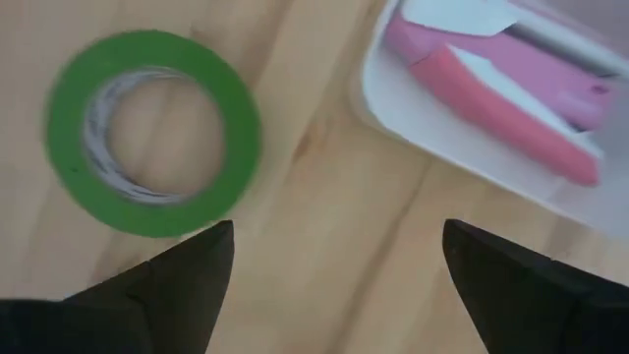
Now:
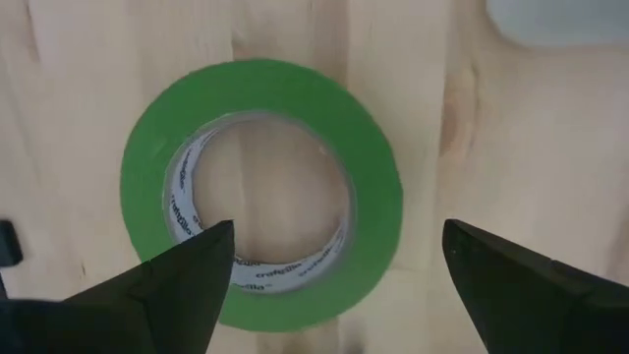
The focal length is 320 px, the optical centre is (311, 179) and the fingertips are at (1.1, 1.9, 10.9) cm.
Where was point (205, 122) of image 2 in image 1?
[149, 65]
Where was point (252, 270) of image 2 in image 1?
[130, 185]
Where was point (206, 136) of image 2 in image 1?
[145, 75]
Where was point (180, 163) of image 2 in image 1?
[114, 83]
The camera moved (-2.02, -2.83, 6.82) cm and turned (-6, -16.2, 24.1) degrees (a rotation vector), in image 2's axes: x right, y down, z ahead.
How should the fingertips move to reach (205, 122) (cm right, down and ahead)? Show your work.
Same point in image 1: (149, 65)
Lens distortion: small
With the camera's turn undone = (149, 65) rotated by (6, 16.2, -24.1) degrees = (210, 95)
Parallax in y = 95 - 122 = -27 px
Pixels from centre = 95 - 179 = -84 px
Depth = (focal length * move down - pixels from centre * move ahead) / parallax = (320 * (-2.83) - (-84) * 6.82) / (-27) = (-905.6 - (-572.88)) / (-27) = -332.72 / (-27) = 12.3 cm
Right of the camera = (x - centre x) * depth / focal length = (205 - 311) * 12.3 / 320 = -4.1 cm
Down from the camera = (y - centre y) * depth / focal length = (122 - 179) * 12.3 / 320 = -2.2 cm
From the fingertips = (right, down, depth) - fingertips = (-4.1, -2.2, 12.3) - (1.1, 1.9, 10.9) = (-5.2, -4.1, 1.4) cm
Between the fingers? no
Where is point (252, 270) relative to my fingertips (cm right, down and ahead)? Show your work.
Same point in image 1: (130, 185)
Lens distortion: small
With the camera's turn undone = (130, 185) rotated by (6, 16.2, -24.1) degrees = (243, 201)
Parallax in y = 201 - 270 = -69 px
Pixels from centre = 201 - 179 = 22 px
Depth = (focal length * move down - pixels from centre * move ahead) / parallax = (320 * (-2.83) - 22 * 6.82) / (-69) = (-905.6 - 150.04) / (-69) = -1055.64 / (-69) = 15.3 cm
Right of the camera = (x - centre x) * depth / focal length = (252 - 311) * 15.3 / 320 = -2.8 cm
Down from the camera = (y - centre y) * depth / focal length = (270 - 179) * 15.3 / 320 = 4.4 cm
From the fingertips = (right, down, depth) - fingertips = (-2.8, 4.4, 15.3) - (1.1, 1.9, 10.9) = (-3.9, 2.5, 4.4) cm
Between the fingers? no
